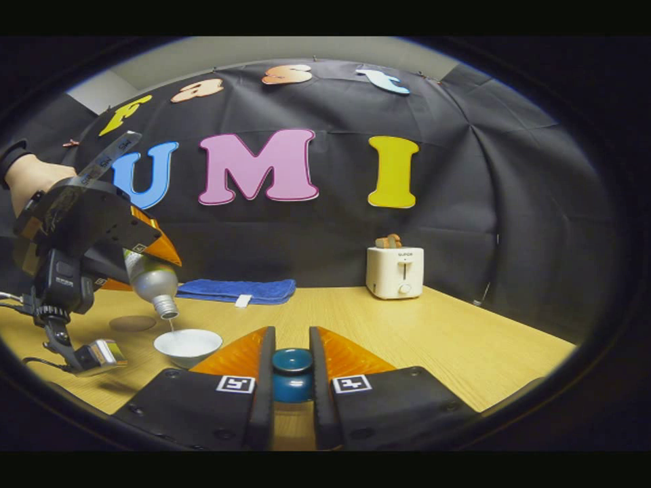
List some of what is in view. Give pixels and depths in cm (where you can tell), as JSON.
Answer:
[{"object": "folded blue towel", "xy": [236, 291], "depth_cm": 50.3}, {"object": "cream toaster", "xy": [395, 272], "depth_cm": 48.9}, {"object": "light wood-grain table", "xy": [466, 339]}, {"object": "round brown coaster", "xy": [132, 323], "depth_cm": 20.8}]

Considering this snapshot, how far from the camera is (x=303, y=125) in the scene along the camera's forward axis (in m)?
0.53

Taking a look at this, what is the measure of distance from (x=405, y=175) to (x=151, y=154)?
898 mm

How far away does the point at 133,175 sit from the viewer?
1.453 ft

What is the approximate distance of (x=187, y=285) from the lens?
1.632ft

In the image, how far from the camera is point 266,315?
0.38 metres

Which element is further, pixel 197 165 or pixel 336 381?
pixel 197 165

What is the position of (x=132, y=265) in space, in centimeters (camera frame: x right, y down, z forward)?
(-22.1, 2.2, 15.5)

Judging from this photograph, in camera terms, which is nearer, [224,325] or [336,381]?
[336,381]

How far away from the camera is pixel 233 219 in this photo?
1.864 ft

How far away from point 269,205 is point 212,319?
1.275 feet

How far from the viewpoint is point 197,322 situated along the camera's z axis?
0.29 metres

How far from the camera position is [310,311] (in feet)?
1.38

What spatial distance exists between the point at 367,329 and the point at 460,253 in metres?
0.54

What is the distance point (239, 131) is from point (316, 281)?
60.4 cm

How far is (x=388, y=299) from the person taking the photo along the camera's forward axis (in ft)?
1.66

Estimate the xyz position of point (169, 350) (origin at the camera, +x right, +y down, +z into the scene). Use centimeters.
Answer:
(-17.2, 13.6, 14.8)

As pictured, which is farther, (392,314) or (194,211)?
(194,211)
